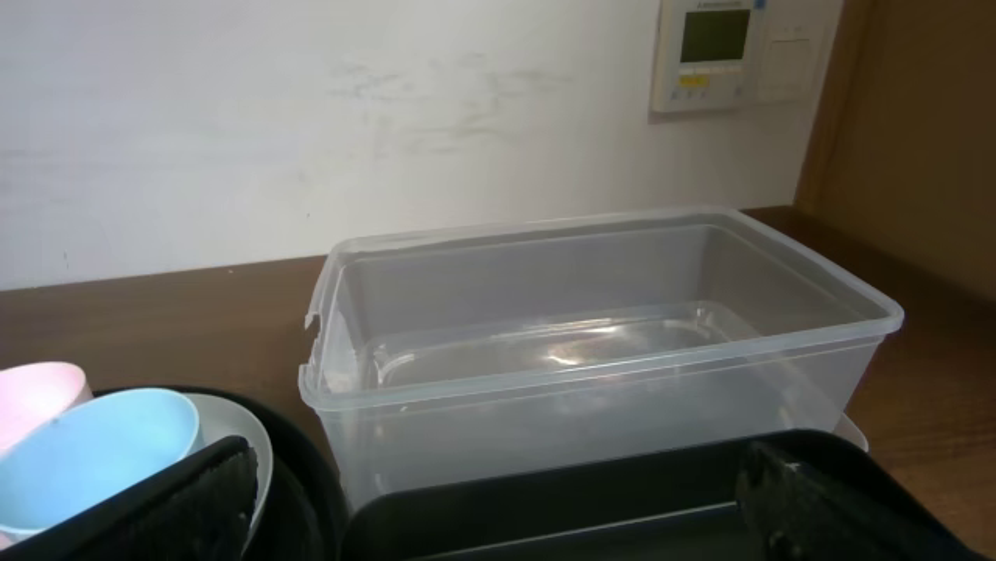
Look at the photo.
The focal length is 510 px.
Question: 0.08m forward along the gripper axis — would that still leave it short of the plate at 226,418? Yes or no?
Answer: yes

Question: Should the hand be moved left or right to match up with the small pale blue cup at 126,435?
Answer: For the small pale blue cup at 126,435, it's left.

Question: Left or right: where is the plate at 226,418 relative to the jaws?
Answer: Left for the plate at 226,418.

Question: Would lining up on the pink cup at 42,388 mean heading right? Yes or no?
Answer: no

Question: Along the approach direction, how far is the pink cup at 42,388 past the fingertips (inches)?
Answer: Approx. 5.6in.

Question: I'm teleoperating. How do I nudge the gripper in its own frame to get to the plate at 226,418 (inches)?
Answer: The TCP reaches the plate at 226,418 after a tool-frame translation of 6.9in left, 5.8in down and 7.4in forward.

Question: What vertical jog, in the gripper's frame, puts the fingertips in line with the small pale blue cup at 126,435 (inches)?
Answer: In the gripper's frame, the vertical correction needed to align with the small pale blue cup at 126,435 is 3.9in down.

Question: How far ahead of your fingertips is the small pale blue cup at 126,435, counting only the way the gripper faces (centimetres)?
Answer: About 11.7cm.

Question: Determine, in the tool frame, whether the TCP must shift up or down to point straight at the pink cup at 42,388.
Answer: To aim directly at the pink cup at 42,388, the end effector must shift, in its own frame, down.

